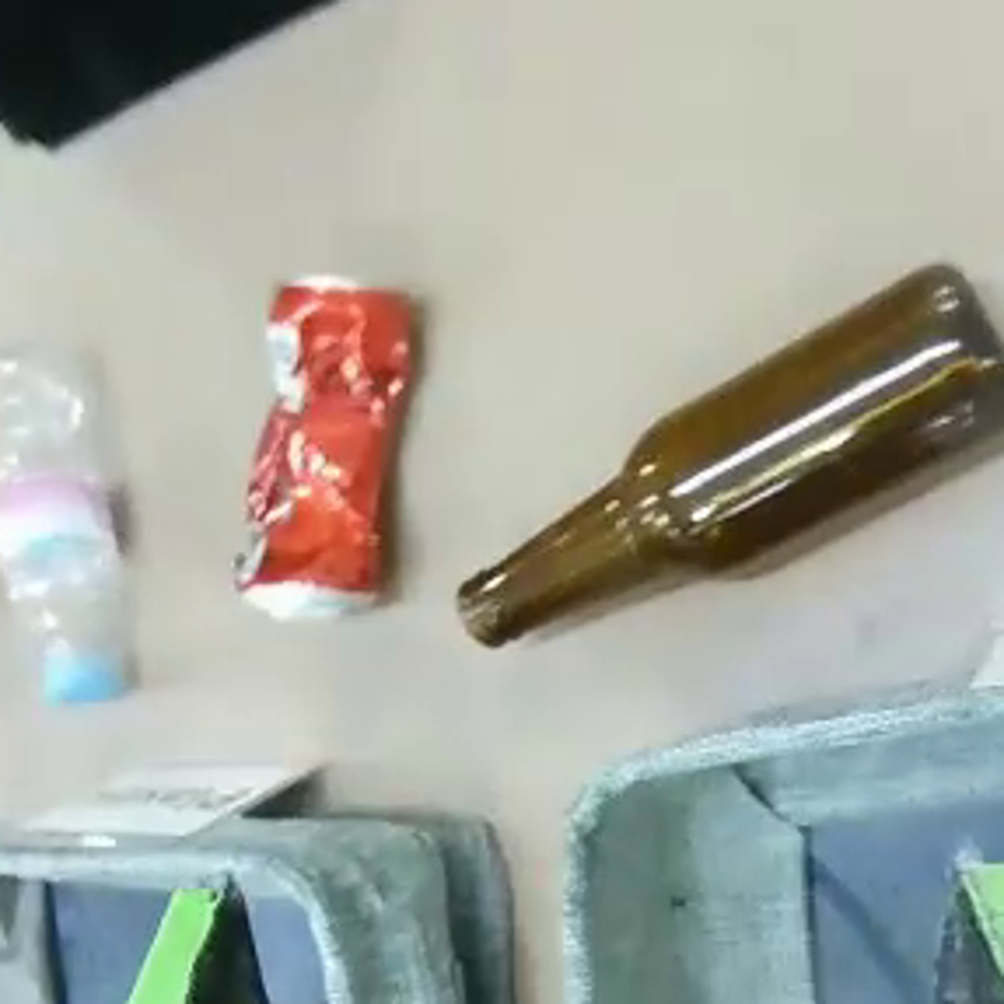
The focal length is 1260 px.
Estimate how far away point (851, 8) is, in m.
0.405
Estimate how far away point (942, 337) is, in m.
0.334
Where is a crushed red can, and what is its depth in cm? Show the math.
Pixel: (341, 341)
Endpoints: (306, 616), (347, 283)
Apparent size = √((347 - 306)² + (616 - 283)²) = 336 px
Actual size ≈ 12.4 cm
Distance = focal length · actual size / apparent size = 1260 · 12.4 / 336 = 46.5 cm
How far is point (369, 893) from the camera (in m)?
0.388
